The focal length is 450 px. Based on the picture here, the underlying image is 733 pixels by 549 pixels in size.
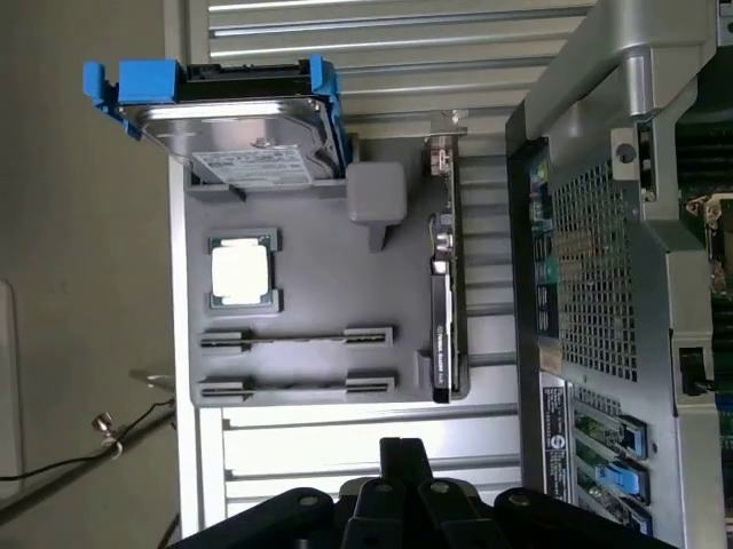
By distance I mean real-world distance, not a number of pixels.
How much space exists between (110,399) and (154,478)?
24.5 cm

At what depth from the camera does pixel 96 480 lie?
1.22m

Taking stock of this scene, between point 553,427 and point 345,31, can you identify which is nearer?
point 553,427

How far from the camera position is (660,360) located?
0.19 m

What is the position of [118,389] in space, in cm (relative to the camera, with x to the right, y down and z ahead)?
(-67.3, 29.9, 121.9)

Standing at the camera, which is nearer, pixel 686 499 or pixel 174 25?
pixel 686 499

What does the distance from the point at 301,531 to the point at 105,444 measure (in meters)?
0.53

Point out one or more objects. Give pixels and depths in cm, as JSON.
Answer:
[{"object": "processor chip", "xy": [243, 272], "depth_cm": 33.8}, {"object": "grey parts tray", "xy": [310, 256], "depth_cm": 35.1}, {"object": "blue caddy", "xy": [229, 126], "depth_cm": 22.4}]

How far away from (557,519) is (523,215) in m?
0.28

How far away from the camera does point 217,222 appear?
0.35 metres

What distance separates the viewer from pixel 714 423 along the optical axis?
0.18 m

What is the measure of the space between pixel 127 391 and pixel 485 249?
1182mm

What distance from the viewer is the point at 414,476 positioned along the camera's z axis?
12.0 cm

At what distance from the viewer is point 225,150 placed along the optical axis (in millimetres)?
254

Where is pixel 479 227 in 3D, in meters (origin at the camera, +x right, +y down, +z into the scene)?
(0.091, -0.042, 0.360)

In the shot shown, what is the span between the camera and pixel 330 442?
354 mm

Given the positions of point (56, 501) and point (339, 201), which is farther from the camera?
point (56, 501)

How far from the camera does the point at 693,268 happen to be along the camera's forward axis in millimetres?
184
